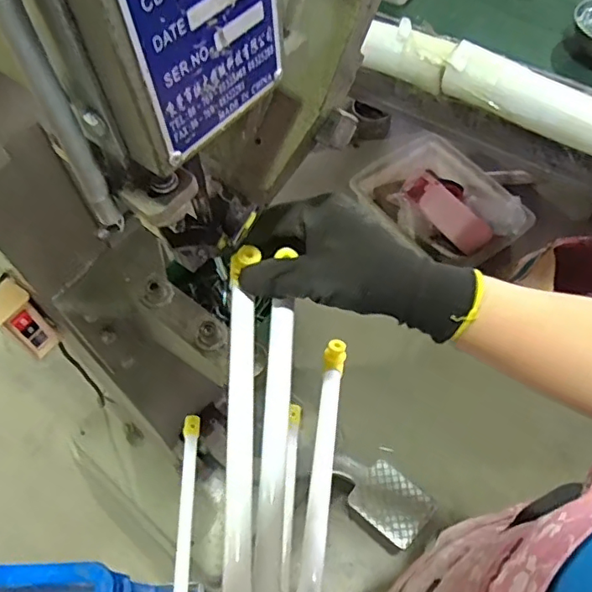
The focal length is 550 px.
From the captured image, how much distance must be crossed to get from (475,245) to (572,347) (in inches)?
52.58

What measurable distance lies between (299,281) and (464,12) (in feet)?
2.64

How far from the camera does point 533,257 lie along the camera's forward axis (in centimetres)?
145.3

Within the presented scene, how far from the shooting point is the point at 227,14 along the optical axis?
0.668 ft

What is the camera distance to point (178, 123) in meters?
0.21

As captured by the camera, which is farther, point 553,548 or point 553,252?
point 553,252

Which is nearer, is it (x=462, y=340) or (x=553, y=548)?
(x=553, y=548)

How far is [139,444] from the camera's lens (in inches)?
51.73

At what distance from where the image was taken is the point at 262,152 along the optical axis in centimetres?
30.9

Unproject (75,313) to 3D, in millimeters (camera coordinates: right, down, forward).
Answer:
(-253, 20, 631)

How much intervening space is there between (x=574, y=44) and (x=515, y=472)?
39.36 inches

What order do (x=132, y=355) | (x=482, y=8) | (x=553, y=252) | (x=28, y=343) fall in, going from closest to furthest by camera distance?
(x=28, y=343) < (x=132, y=355) < (x=482, y=8) < (x=553, y=252)

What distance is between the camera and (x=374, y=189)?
1839 millimetres

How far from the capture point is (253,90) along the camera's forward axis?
0.24m

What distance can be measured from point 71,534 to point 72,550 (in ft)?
0.12

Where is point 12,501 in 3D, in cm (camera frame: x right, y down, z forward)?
(-71.7, 52.1, 139.4)

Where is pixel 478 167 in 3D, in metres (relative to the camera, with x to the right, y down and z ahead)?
(0.598, -0.422, 1.804)

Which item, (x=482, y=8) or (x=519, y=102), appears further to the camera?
(x=482, y=8)

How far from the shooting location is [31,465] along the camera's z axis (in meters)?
1.43

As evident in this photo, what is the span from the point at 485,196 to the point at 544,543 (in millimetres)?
1633

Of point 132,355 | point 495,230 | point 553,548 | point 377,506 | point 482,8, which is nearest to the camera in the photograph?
point 553,548

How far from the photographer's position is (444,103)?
0.90 metres

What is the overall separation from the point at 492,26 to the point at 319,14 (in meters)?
0.81
